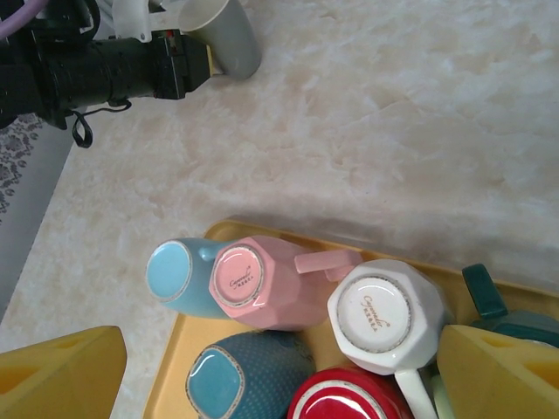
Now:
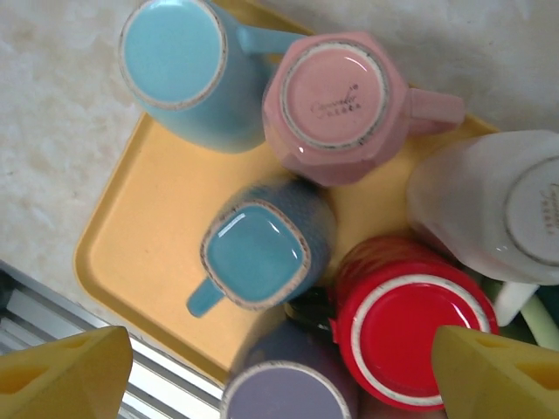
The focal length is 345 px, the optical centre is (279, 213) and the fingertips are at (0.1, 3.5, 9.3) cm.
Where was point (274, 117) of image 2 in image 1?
[213, 293]
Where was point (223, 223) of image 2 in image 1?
[195, 364]
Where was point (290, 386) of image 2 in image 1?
out of view
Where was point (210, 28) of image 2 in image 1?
[182, 253]
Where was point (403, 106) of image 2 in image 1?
[275, 271]
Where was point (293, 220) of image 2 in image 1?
[234, 355]
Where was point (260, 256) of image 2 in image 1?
[218, 384]
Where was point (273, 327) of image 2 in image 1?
out of view
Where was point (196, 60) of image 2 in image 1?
[178, 272]
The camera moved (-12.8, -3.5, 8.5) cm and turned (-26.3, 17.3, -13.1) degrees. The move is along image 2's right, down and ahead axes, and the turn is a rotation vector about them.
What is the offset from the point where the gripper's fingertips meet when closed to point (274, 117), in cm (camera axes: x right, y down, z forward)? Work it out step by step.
In image 1: (213, 293)
Lens distortion: small
With the camera's turn undone = (213, 293) rotated by (26.3, -17.3, 13.1) degrees = (92, 99)
Parallax in x = 92 − 274 = -182 px
Pixels from centre = 92 − 279 = -187 px
Depth = (focal length × move right − pixels from centre × move ahead) / parallax = (345 × (-12.8) − (-187) × 8.5) / (-182) = (-4416 − (-1589.5)) / (-182) = -2826.5 / (-182) = 15.5 cm
Right of the camera = (x − centre x) × depth / focal length = (274 − 279) × 15.5 / 345 = -0.2 cm
Down from the camera = (y − centre y) × depth / focal length = (117 − 213) × 15.5 / 345 = -4.3 cm
From the fingertips = (right, down, depth) − fingertips = (-0.2, -4.3, 15.5) − (0.1, 3.5, 9.3) = (-0.3, -7.8, 6.2) cm
Between the fingers? no
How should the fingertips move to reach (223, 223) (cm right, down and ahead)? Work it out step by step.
In image 1: (195, 364)
Lens distortion: small
With the camera's turn undone = (195, 364) rotated by (26.3, -17.3, 13.1) degrees = (66, 169)
Parallax in x = 66 − 223 = -157 px
Pixels from centre = 66 − 279 = -213 px
Depth = (focal length × move right − pixels from centre × move ahead) / parallax = (345 × (-12.8) − (-213) × 8.5) / (-157) = (-4416 − (-1810.5)) / (-157) = -2605.5 / (-157) = 16.6 cm
Right of the camera = (x − centre x) × depth / focal length = (223 − 279) × 16.6 / 345 = -2.7 cm
Down from the camera = (y − centre y) × depth / focal length = (223 − 213) × 16.6 / 345 = 0.5 cm
From the fingertips = (right, down, depth) − fingertips = (-2.7, 0.5, 16.6) − (0.1, 3.5, 9.3) = (-2.8, -3.0, 7.3) cm
Between the fingers? no
